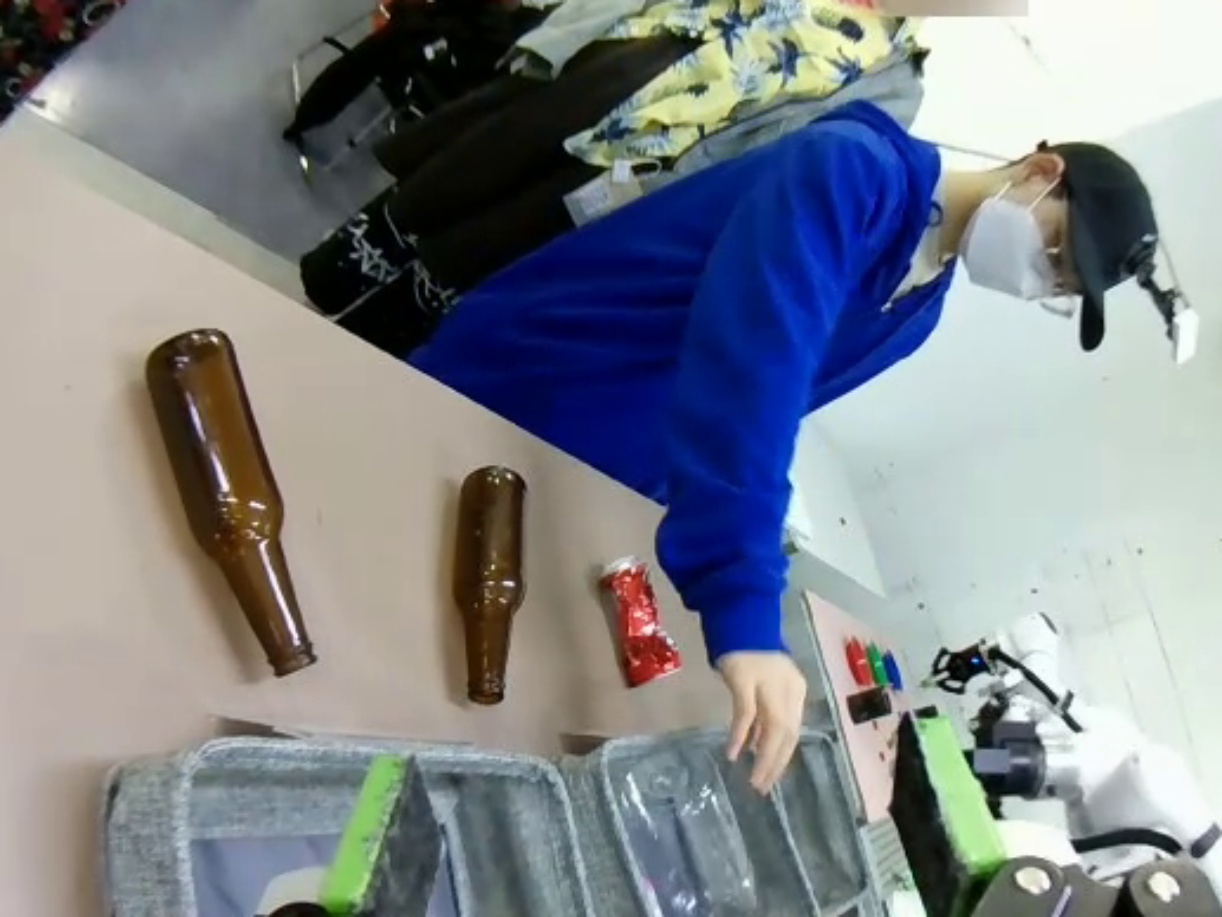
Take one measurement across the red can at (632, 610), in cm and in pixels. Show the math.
Actual span: about 12.4 cm
Edge pixels: (616, 561), (656, 679)
Span in pixels = sqrt((656 - 616)^2 + (679 - 561)^2) = 125 px
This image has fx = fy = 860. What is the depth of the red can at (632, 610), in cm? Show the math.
Depth = focal length * actual span / span in pixels = 860 * 12.4 / 125 = 85.3 cm
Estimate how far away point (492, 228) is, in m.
1.368
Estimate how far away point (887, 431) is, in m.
3.513
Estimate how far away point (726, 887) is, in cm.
78.1
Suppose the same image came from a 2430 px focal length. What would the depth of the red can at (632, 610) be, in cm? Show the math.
Depth = focal length * actual span / span in pixels = 2430 * 12.4 / 125 = 241.1 cm
